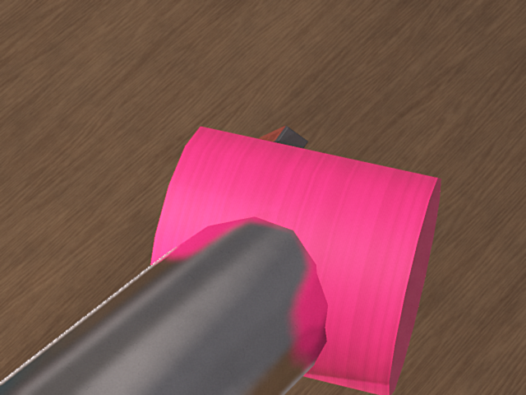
What's the depth of point (97, 390) in this frame, in centimetres? Round it.
roughly 58 cm
What's the depth of point (176, 235) in this frame, in centimetres? Round it.
roughly 69 cm
What's the depth of point (520, 279) in this frame, in centimetres? Round it.
roughly 222 cm
What's the depth of point (252, 301) in this frame, in centimetres? Round it.
roughly 65 cm
What's the depth of point (186, 161) in this frame, in centimetres? Round it.
roughly 71 cm
What's the depth of point (163, 171) in this frame, in centimetres? Round it.
roughly 235 cm
Tell me how far into the scene point (157, 299) sits, measured from the camera. In centimetres, please. Round it.
roughly 63 cm
Point (97, 390) and point (520, 279): distance, in centimetres? Round it.
roughly 169 cm
